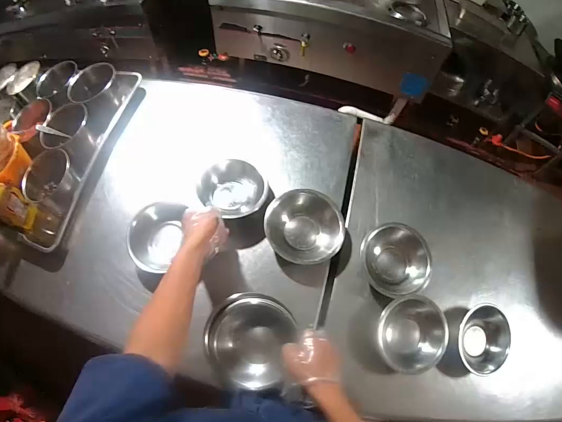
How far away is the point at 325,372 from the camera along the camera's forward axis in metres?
0.500

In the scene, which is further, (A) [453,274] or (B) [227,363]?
(A) [453,274]

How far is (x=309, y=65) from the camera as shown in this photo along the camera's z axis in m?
1.626

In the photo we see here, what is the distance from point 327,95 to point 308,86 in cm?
12.2

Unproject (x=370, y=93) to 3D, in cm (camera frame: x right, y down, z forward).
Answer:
(50.0, -67.7, 172.5)

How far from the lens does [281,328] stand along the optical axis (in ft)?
2.029

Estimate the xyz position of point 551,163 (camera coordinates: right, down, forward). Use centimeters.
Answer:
(210.5, -44.3, 189.1)

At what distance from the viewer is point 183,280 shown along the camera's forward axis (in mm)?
492

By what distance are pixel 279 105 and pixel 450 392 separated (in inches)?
35.61

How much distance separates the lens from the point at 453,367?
2.072 ft

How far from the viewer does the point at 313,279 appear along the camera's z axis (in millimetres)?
713

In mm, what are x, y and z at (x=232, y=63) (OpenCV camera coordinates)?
(-310, -936, 1902)

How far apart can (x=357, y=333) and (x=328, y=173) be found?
40.5cm

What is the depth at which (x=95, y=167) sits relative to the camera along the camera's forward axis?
79.1cm

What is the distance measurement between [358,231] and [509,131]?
199.0 cm

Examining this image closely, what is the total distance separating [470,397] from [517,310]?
0.958 ft

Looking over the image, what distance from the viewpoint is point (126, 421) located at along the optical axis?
24.2cm

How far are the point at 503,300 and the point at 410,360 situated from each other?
0.350 m

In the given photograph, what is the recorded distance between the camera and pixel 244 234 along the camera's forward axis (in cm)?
73.4
